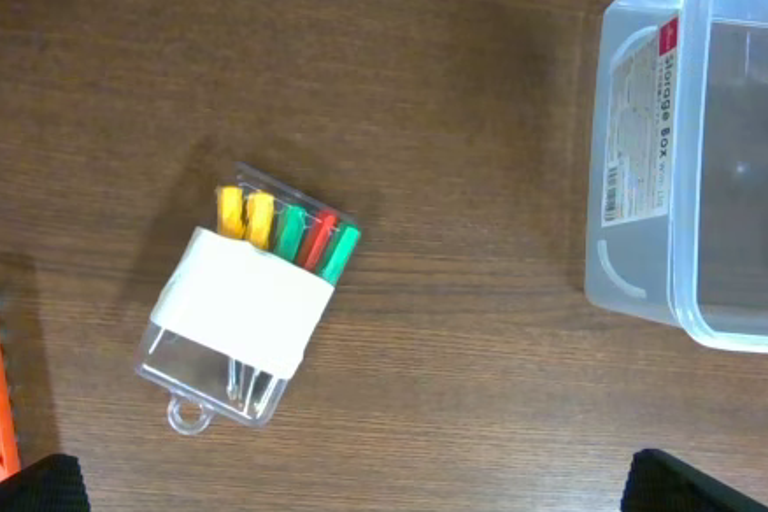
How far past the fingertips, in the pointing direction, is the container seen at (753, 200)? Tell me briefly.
0.23 m in the pointing direction.
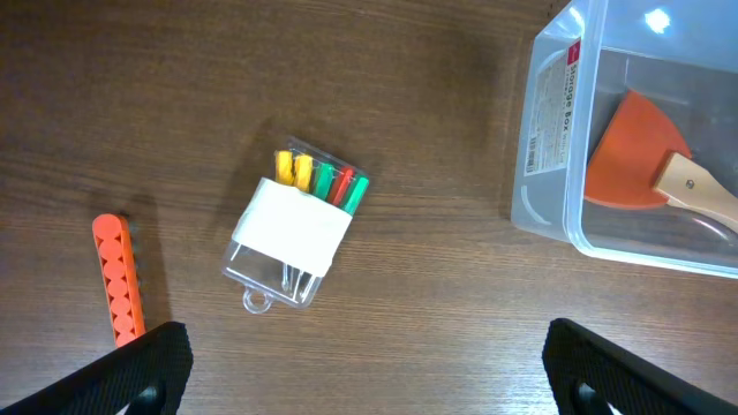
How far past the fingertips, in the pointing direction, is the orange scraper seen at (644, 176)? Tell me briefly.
0.22 m in the pointing direction.
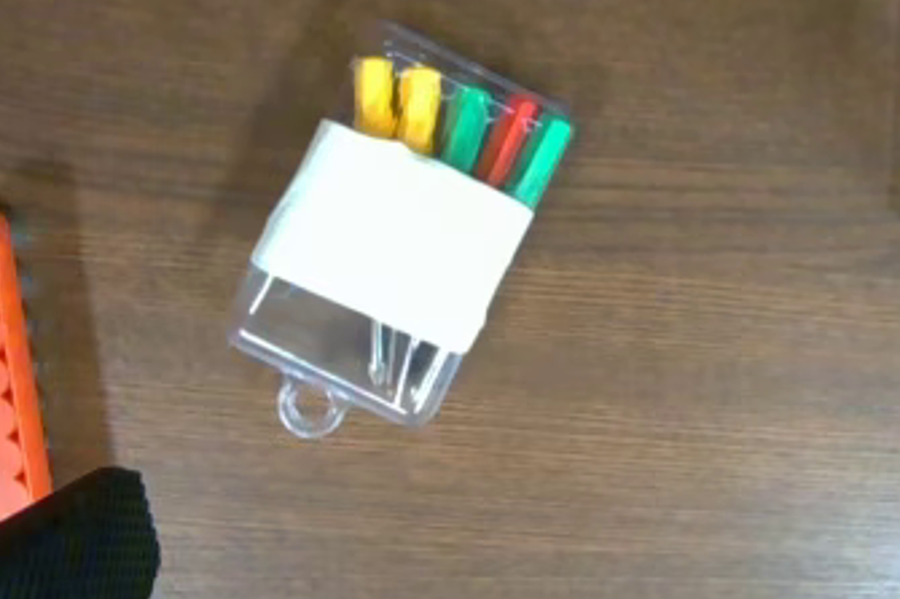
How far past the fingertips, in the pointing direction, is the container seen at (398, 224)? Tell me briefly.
0.16 m in the pointing direction.
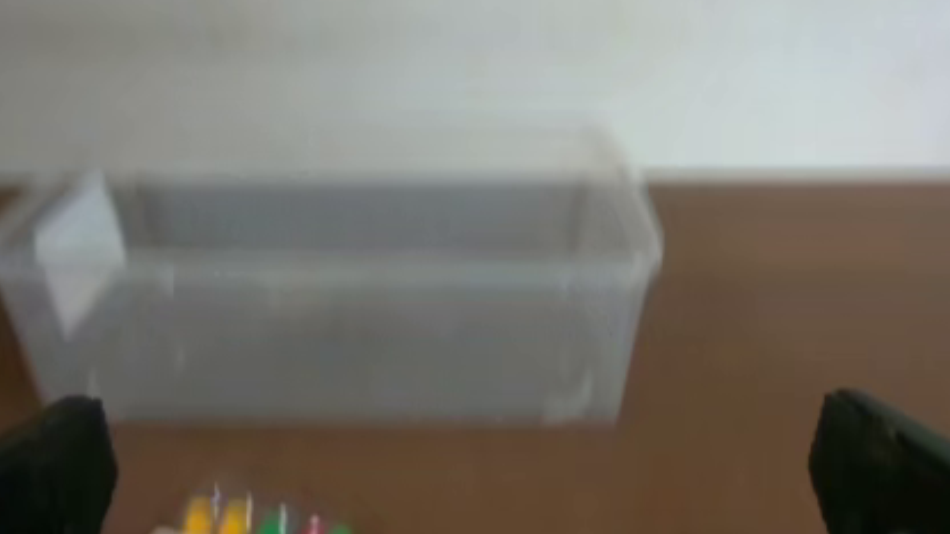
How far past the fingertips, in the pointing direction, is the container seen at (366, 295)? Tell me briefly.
0.21 m in the pointing direction.
